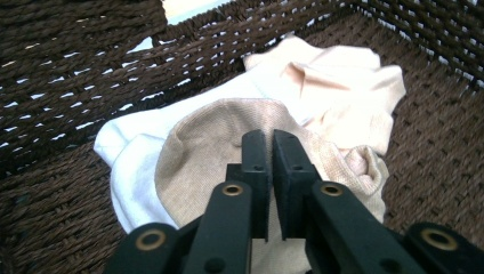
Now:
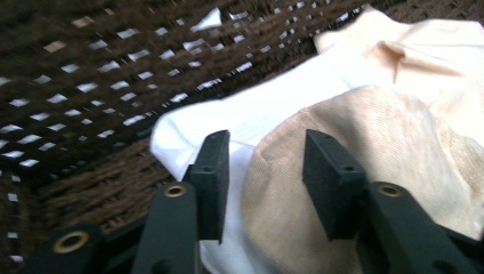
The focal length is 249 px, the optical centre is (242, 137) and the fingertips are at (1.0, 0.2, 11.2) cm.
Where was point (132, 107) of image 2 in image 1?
[81, 114]
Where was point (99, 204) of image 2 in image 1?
[49, 195]
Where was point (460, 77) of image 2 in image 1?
[348, 90]
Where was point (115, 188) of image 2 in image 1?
[63, 182]
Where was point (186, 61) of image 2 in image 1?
[124, 76]
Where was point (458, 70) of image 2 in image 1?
[345, 85]
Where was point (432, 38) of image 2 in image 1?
[332, 60]
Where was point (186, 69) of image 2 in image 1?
[126, 82]
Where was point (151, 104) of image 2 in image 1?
[97, 111]
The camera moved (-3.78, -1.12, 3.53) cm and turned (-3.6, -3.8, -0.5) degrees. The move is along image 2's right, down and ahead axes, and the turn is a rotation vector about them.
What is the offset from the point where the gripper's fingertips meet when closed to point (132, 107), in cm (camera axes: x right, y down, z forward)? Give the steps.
Same point in image 1: (81, 114)
Lens distortion: small
With the camera's turn undone = (81, 114) rotated by (3.6, 3.8, 0.5) degrees = (103, 98)
Parallax in x = 103 − 132 = -29 px
Pixels from centre = 103 − 242 = -139 px
Depth = (focal length × move right − pixels from centre × move ahead) / parallax = (249 × (-3.78) − (-139) × 3.53) / (-29) = (-941.22 − (-490.67)) / (-29) = -450.55 / (-29) = 15.5 cm
Right of the camera = (x − centre x) × depth / focal length = (132 − 242) × 15.5 / 249 = -6.8 cm
Down from the camera = (y − centre y) × depth / focal length = (107 − 137) × 15.5 / 249 = -1.9 cm
Offset = (right, down, depth) − fingertips = (-6.8, -1.9, 15.5) − (1.0, 0.2, 11.2) = (-7.8, -2.1, 4.3) cm
Between the fingers? no
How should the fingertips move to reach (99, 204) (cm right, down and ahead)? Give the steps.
Same point in image 1: (49, 195)
Lens distortion: small
With the camera's turn undone = (49, 195) rotated by (3.6, 3.8, 0.5) degrees = (76, 175)
Parallax in y = 175 − 204 = -29 px
Pixels from centre = 175 − 137 = 38 px
Depth = (focal length × move down − pixels from centre × move ahead) / parallax = (249 × (-1.12) − 38 × 3.53) / (-29) = (-278.88 − 134.14) / (-29) = -413.02 / (-29) = 14.2 cm
Right of the camera = (x − centre x) × depth / focal length = (99 − 242) × 14.2 / 249 = -8.2 cm
Down from the camera = (y − centre y) × depth / focal length = (204 − 137) × 14.2 / 249 = 3.8 cm
Offset = (right, down, depth) − fingertips = (-8.2, 3.8, 14.2) − (1.0, 0.2, 11.2) = (-9.2, 3.6, 3.0) cm
Between the fingers? no
